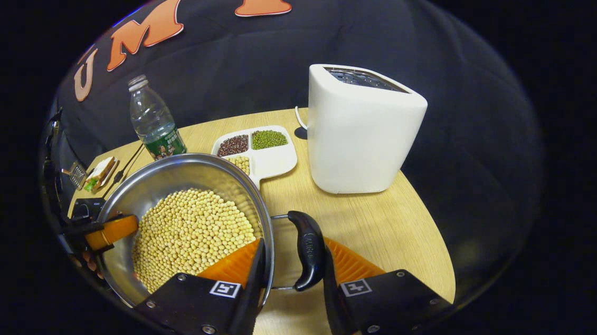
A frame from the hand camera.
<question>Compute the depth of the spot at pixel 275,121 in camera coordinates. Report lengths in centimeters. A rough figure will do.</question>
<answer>That's 42 centimeters.</answer>
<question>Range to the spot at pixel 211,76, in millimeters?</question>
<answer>381 millimeters from the camera.</answer>
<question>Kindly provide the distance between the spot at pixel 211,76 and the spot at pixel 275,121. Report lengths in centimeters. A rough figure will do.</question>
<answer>Around 26 centimeters.</answer>
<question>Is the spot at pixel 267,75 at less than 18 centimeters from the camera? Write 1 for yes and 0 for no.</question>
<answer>0</answer>
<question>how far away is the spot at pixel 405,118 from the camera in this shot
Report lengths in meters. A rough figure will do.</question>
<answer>It's 0.14 meters away.</answer>
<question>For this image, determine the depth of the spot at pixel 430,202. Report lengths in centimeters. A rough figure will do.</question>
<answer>Approximately 51 centimeters.</answer>
